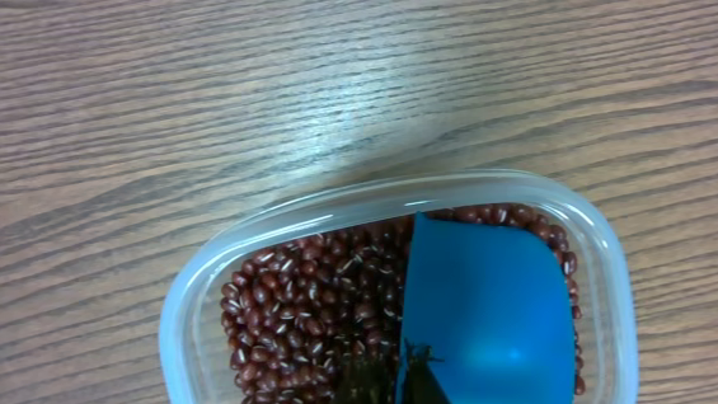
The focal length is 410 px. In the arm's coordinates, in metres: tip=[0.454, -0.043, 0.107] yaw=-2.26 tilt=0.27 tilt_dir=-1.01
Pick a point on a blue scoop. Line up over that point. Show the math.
Blue scoop: at (487, 309)
Where the gripper would land: (387, 294)
Error right in the image ≈ 0.028 m
Error up in the image ≈ 0.007 m, after correcting for the viewing angle (in raw pixels, the point is below the landing spot)
Image right, in the arm's axes = (cos(yaw), sin(yaw)) = (cos(-2.26), sin(-2.26)) = (-0.636, -0.772)
Image up, in the arm's axes = (-sin(yaw), cos(yaw)) = (0.772, -0.636)
Move = error right * image right + error up * image up = 0.028 * (-0.636, -0.772) + 0.007 * (0.772, -0.636) = (-0.012, -0.026) m
Goal = tip + move = (0.454, -0.043) + (-0.012, -0.026) = (0.442, -0.069) m
Length of the move = sqrt((-0.012)^2 + (-0.026)^2) = 0.029 m
Lined up before the move (within 0.02 m)? 0.029 >= 0.02, so no
